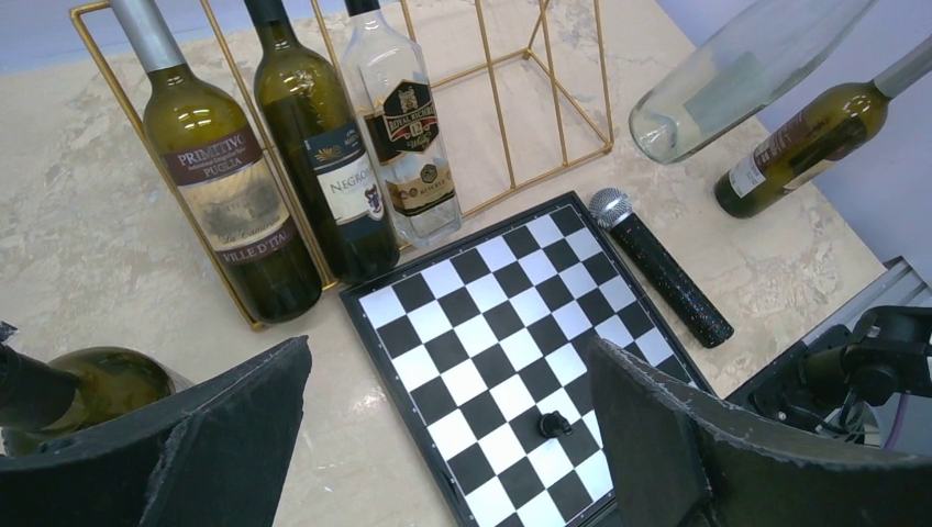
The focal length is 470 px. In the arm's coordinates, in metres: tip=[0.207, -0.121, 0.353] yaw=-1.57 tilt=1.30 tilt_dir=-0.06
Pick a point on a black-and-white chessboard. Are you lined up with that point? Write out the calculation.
Black-and-white chessboard: pixel (480, 318)
Where the gripper would land if lowered vertically: (386, 445)
Gap right in the image ≈ 0.087 m
Gap up in the image ≈ 0.126 m
Image right, in the arm's axes = (cos(yaw), sin(yaw)) = (cos(-1.57), sin(-1.57)) = (0.001, -1.000)
Image up, in the arm's axes = (-sin(yaw), cos(yaw)) = (1.000, 0.001)
Move = gap right × image right + gap up × image up = 0.087 × (0.001, -1.000) + 0.126 × (1.000, 0.001) = (0.126, -0.087) m
Goal = tip + move = (0.207, -0.121) + (0.126, -0.087) = (0.333, -0.208) m
Distance to move = √(0.126² + (-0.087)²) = 0.153 m
Lined up (within 0.02 m)? 0.153 ≥ 0.02, so no
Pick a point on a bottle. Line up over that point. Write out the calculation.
Bottle: pixel (199, 131)
Where the gripper would land if lowered vertically: (386, 445)
Gap right in the image ≈ -0.163 m
Gap up in the image ≈ 0.198 m
Image right, in the arm's axes = (cos(yaw), sin(yaw)) = (cos(-1.57), sin(-1.57)) = (0.001, -1.000)
Image up, in the arm's axes = (-sin(yaw), cos(yaw)) = (1.000, 0.001)
Move = gap right × image right + gap up × image up = -0.163 × (0.001, -1.000) + 0.198 × (1.000, 0.001) = (0.198, 0.163) m
Goal = tip + move = (0.207, -0.121) + (0.198, 0.163) = (0.405, 0.042) m
Distance to move = √(0.198² + 0.163²) = 0.256 m
Lined up already (within 0.02 m)? 0.256 ≥ 0.02, so no
